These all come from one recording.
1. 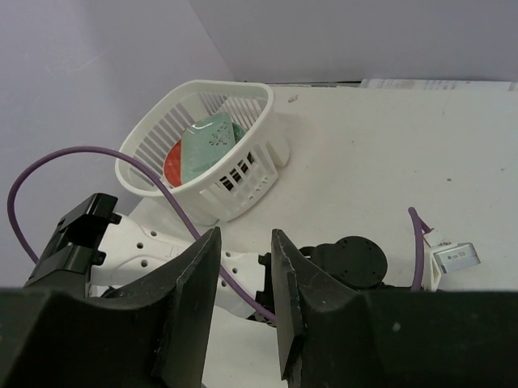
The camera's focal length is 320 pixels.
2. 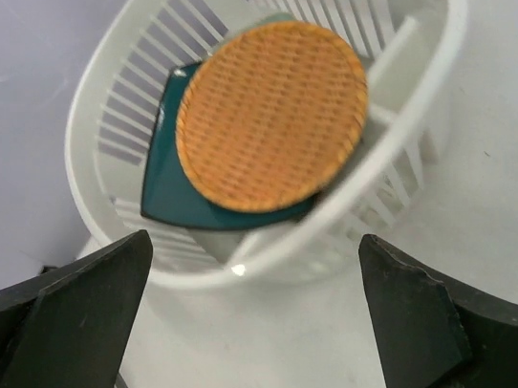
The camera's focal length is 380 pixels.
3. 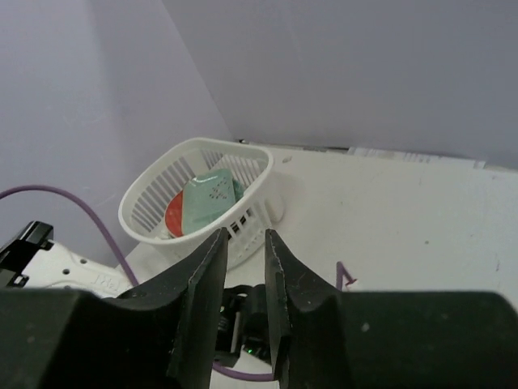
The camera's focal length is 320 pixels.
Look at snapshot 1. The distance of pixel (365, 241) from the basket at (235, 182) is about 13 inches.
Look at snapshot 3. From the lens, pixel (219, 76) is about 39 inches away.
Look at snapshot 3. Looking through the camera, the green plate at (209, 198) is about 32 inches away.
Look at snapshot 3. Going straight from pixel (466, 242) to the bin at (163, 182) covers 29 inches.
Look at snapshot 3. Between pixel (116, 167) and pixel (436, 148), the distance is 33 inches.
